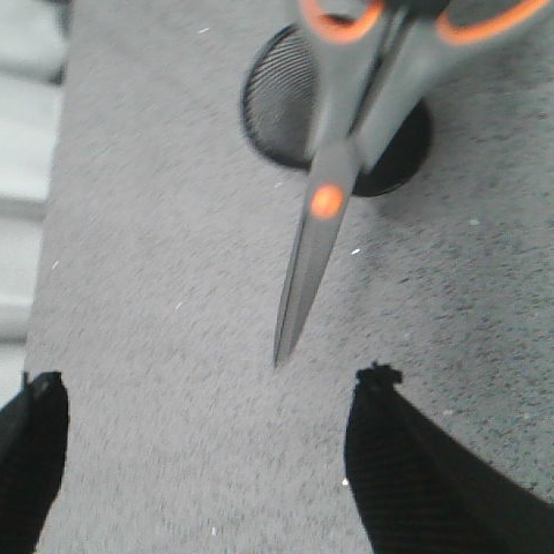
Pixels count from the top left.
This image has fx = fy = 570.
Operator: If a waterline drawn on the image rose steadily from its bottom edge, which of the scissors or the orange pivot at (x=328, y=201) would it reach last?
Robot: The scissors.
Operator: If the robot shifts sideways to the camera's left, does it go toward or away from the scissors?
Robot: Away from.
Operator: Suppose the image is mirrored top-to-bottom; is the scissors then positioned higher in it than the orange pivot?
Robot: No.
